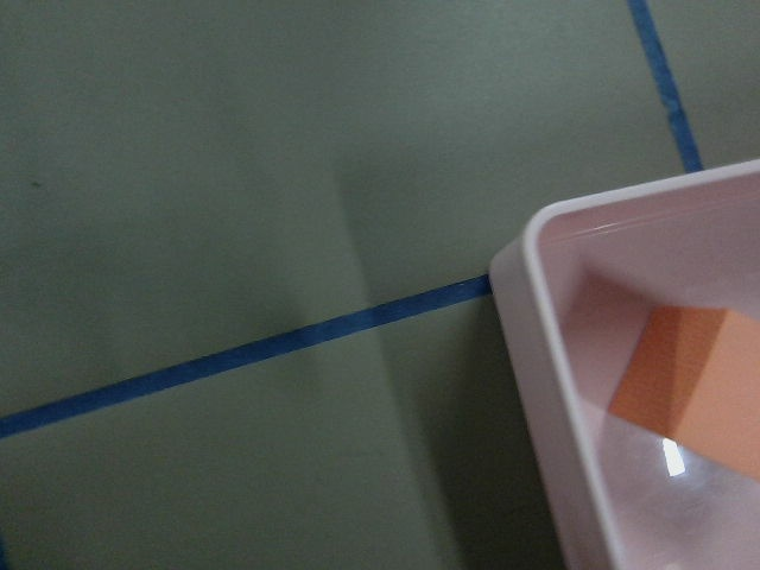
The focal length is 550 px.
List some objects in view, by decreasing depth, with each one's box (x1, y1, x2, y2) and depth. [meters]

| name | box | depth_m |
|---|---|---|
| pink plastic bin | [490, 160, 760, 570] | 0.282 |
| orange block | [609, 306, 760, 480] | 0.228 |

